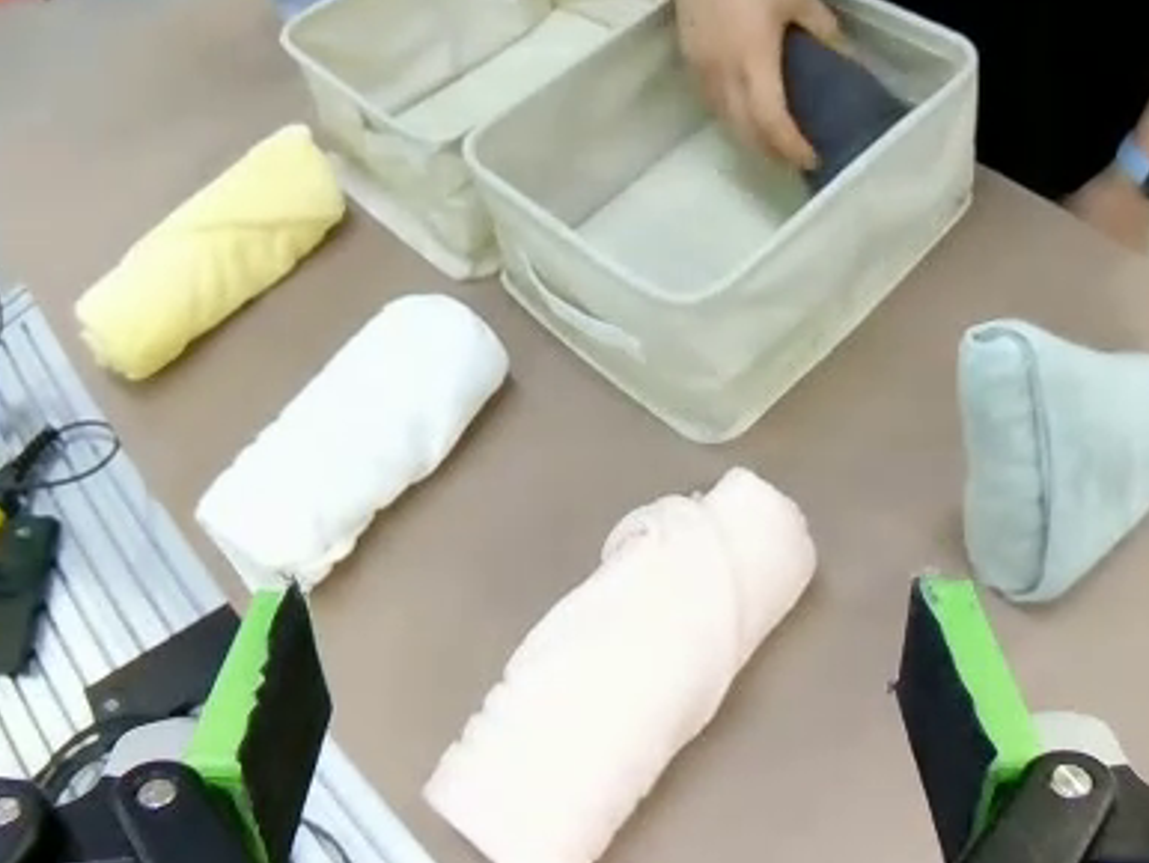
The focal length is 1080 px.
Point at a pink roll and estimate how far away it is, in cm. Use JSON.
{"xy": [623, 694], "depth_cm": 49.5}
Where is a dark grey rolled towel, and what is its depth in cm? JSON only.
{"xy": [837, 99], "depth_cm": 68.6}
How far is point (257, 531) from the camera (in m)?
0.586
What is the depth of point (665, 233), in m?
0.772
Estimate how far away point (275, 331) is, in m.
0.776
